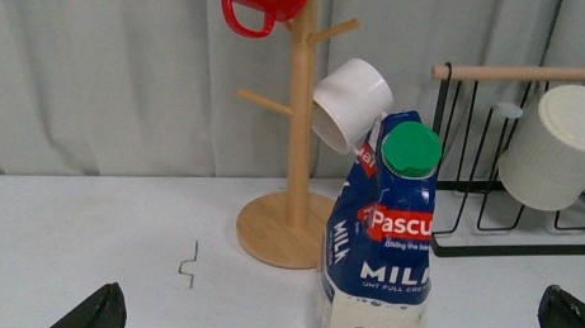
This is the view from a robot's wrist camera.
The gap between the jaw tips and the milk at [374, 276] is about 19.8 centimetres.
